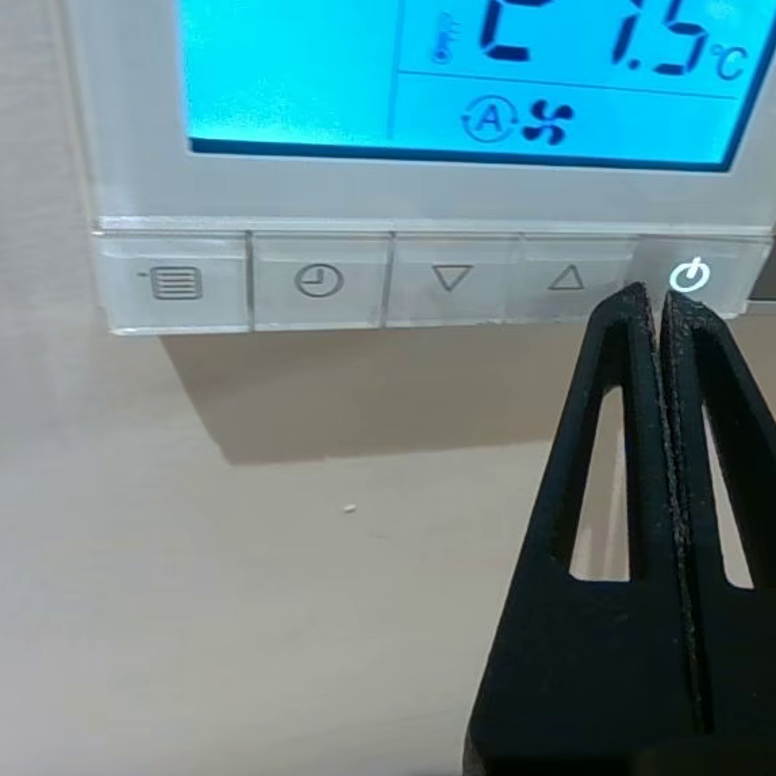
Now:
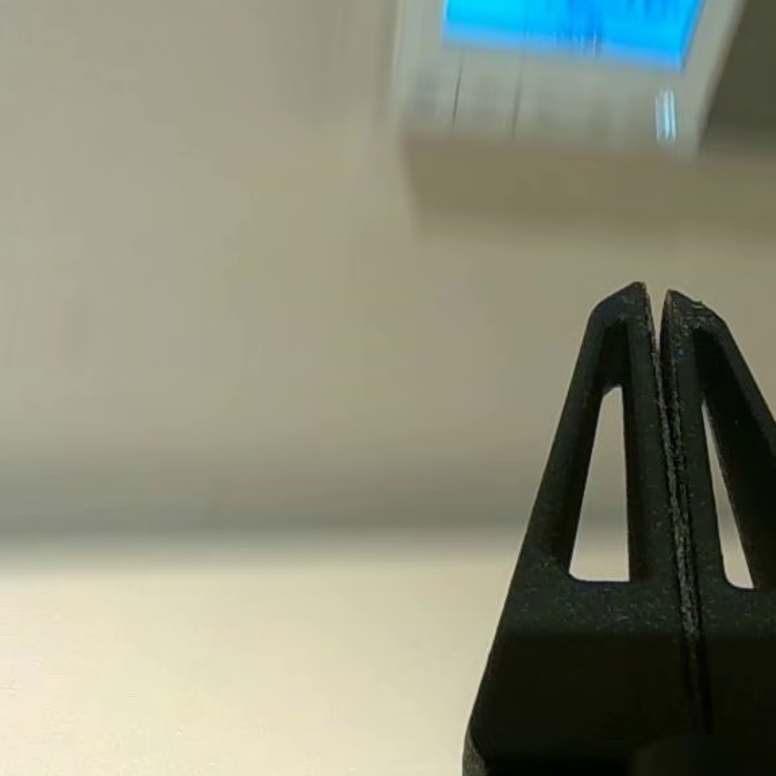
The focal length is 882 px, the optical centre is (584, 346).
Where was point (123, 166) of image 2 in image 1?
out of view
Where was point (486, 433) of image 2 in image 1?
[382, 713]
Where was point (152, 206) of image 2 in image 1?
out of view
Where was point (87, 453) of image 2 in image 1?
out of view
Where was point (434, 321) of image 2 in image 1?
[276, 596]
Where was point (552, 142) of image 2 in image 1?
[463, 321]
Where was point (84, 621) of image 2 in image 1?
out of view
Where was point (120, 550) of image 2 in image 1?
out of view
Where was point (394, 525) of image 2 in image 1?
out of view
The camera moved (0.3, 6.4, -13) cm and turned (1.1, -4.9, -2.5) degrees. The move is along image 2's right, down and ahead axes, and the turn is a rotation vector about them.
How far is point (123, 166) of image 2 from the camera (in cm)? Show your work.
Match in image 1: out of view, so can't triangulate
Estimated depth ≈ 25.9 cm
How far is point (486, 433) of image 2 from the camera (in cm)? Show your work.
Match in image 1: (382, 713)
Lens distortion: small
Without the rotation = (382, 713) rotated by (-1.1, 4.9, 2.5) degrees = (443, 719)
Disparity in y = 719 − 433 = 286 px
Pixels from centre = 719 − 346 = 373 px
Depth = (focal length × move down − pixels from centre × move ahead) / disparity = (882 × 6.4 − 373 × (-13)) / 286 = (5644.8 − (-4849)) / 286 = 10493.8 / 286 = 36.7 cm
